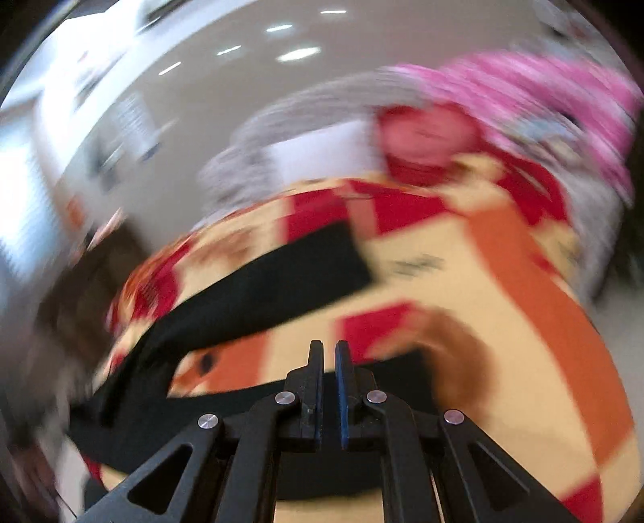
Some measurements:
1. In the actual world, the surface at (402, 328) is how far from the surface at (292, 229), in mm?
227
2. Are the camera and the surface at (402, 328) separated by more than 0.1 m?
yes
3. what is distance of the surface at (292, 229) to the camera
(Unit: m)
0.372
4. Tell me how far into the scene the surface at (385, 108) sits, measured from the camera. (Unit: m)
0.775
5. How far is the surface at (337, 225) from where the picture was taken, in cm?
33.7
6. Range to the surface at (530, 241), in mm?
233
